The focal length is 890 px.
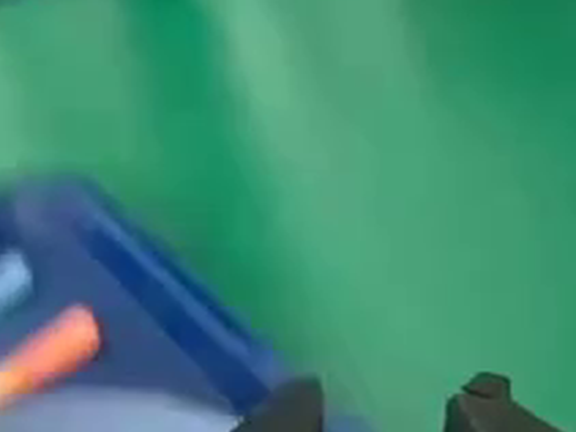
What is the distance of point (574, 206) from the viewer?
14.32 inches

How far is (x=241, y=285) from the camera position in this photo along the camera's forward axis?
36.5 centimetres

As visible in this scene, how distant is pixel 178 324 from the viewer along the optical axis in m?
0.341

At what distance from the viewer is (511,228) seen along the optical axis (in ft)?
1.184

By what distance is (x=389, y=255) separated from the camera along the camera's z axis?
1.188ft

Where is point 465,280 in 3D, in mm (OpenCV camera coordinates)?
(69, 25, 343)

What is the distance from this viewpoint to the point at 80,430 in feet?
0.966

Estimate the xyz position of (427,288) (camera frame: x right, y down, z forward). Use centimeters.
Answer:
(5.4, 2.8, 34.3)

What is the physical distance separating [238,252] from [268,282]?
2.5 centimetres

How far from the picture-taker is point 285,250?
0.377 metres

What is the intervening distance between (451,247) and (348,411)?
0.299 ft

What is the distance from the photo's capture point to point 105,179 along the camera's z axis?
1.479 ft

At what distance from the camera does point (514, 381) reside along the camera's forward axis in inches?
11.72

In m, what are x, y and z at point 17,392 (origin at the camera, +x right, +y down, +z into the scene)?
(-0.104, 0.068, 0.338)

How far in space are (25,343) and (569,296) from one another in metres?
0.216
